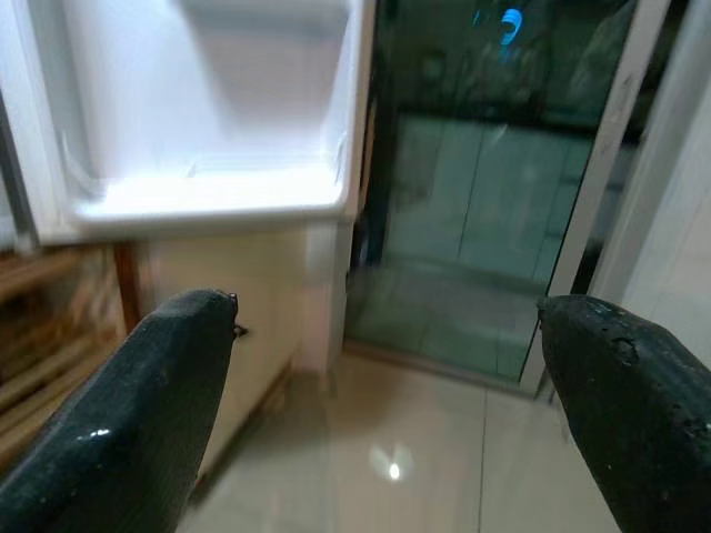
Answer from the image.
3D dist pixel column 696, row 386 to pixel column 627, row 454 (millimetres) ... 16
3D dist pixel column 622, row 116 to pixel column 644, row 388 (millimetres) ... 1056
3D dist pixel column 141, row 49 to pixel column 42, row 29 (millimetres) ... 82
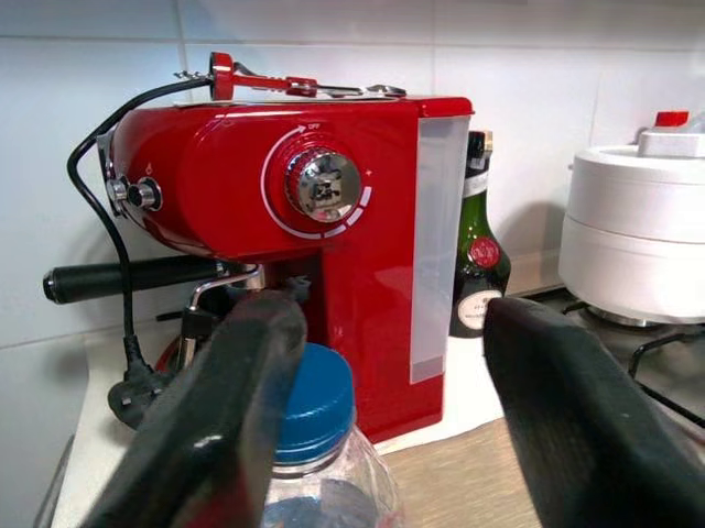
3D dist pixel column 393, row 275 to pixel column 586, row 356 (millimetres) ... 247
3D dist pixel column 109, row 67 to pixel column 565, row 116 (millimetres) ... 554
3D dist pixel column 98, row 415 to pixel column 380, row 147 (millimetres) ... 342
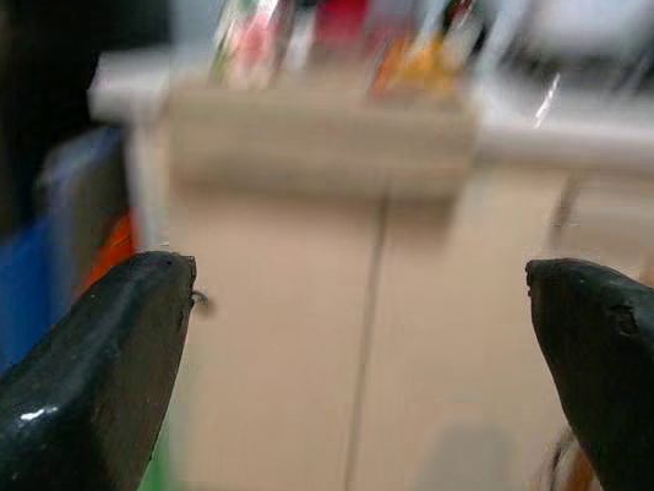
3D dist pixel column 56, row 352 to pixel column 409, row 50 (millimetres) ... 455
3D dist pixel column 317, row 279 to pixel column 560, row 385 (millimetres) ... 489
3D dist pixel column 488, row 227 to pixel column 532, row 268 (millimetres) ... 435
